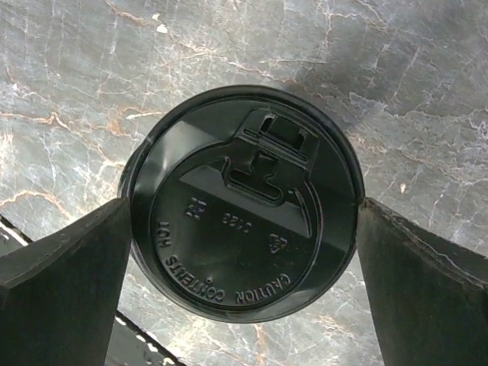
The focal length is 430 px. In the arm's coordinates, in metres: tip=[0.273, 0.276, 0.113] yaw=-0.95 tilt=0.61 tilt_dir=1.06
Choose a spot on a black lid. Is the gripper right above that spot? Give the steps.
Black lid: pixel (241, 183)
Spot straight below the gripper: (241, 206)
Error right in the picture ≈ -0.001 m
Error up in the picture ≈ 0.008 m
Picture right, in the arm's axes = (cos(yaw), sin(yaw)) = (cos(-0.95), sin(-0.95)) = (0.582, -0.813)
Picture up, in the arm's axes = (-sin(yaw), cos(yaw)) = (0.813, 0.582)
Move = error right × picture right + error up × picture up = -0.001 × (0.582, -0.813) + 0.008 × (0.813, 0.582) = (0.006, 0.005) m
New position = tip + move = (0.273, 0.276) + (0.006, 0.005) = (0.279, 0.281) m
Length of the move = √(0.006² + 0.005²) = 0.008 m
Lined up (within 0.02 m)? 0.008 < 0.02, so yes
